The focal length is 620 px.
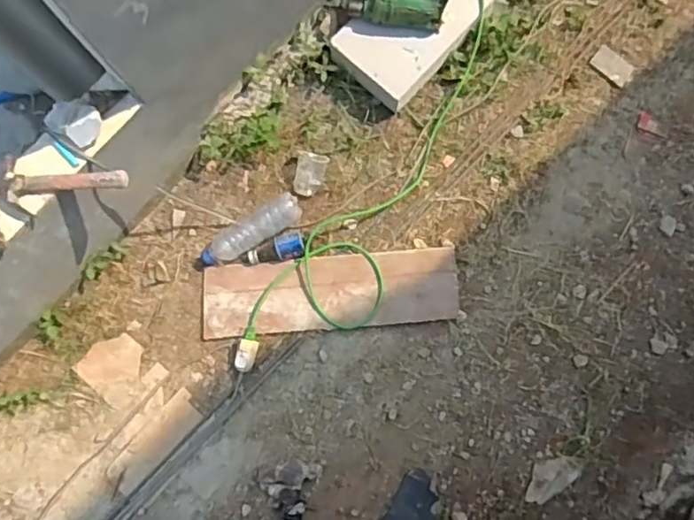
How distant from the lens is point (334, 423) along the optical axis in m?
1.278

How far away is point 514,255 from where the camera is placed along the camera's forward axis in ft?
4.355

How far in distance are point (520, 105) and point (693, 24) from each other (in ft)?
1.513

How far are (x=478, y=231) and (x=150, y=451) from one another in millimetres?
821

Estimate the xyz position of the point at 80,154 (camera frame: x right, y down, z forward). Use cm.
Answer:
(-45.1, -17.9, 107.5)

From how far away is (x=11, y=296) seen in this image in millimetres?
1174

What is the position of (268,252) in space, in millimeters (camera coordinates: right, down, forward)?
(-165, -16, 1320)

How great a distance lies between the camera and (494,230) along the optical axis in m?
1.337

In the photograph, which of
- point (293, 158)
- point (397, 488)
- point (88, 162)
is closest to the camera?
point (88, 162)

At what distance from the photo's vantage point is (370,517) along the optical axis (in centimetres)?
124.1

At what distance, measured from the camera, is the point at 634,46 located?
1.374 m

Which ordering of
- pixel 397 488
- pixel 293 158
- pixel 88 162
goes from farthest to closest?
pixel 293 158, pixel 397 488, pixel 88 162

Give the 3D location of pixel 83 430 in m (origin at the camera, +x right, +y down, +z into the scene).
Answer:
(-0.541, 0.351, 1.307)

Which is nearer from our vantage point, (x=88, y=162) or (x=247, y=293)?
(x=88, y=162)

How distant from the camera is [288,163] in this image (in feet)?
4.538

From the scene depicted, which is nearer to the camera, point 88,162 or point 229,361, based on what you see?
point 88,162

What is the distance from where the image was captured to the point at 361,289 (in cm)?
130.6

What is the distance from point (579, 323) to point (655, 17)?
28.83 inches

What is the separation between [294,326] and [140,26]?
637 millimetres

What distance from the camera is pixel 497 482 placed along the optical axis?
48.97 inches

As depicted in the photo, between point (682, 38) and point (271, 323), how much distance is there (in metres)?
1.134

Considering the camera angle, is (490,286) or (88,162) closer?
(88,162)

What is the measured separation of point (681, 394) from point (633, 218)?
383mm
